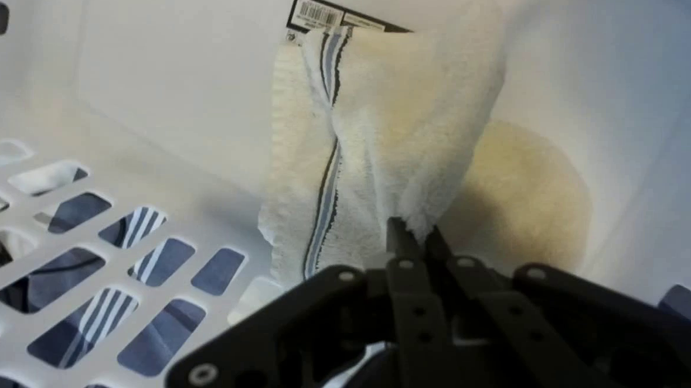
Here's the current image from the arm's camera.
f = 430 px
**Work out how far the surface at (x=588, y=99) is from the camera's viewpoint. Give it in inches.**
approximately 10.8 in

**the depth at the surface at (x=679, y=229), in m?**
approximately 0.278 m

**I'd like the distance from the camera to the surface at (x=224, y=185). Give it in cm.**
approximately 30.7 cm

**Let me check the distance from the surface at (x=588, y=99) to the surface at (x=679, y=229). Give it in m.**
approximately 0.101 m

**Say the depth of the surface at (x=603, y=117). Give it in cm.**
approximately 27.6 cm

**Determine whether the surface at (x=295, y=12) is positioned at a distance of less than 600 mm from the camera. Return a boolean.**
true

